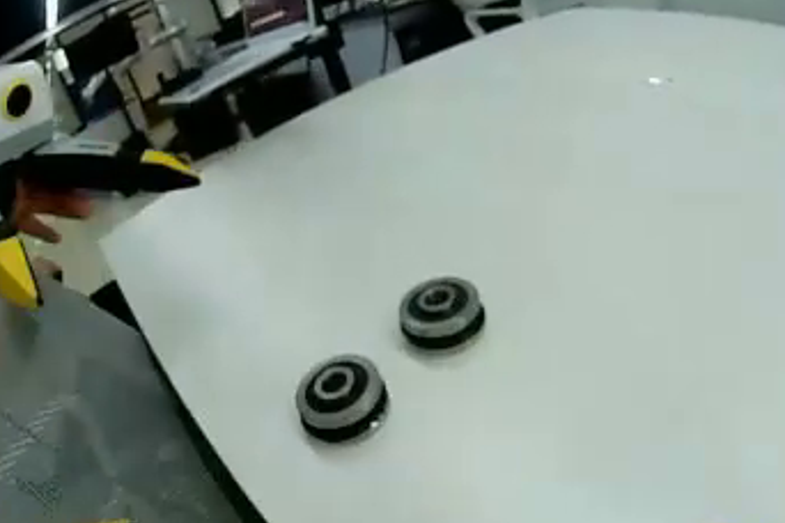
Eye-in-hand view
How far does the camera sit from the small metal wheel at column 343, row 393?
8 inches
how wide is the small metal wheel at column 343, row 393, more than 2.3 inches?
no
